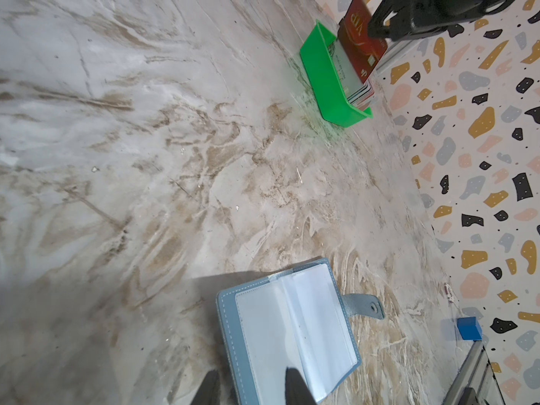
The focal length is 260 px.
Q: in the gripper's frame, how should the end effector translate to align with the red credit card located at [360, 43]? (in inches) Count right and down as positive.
[5.9, -6.0]
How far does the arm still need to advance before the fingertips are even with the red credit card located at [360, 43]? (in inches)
14.5
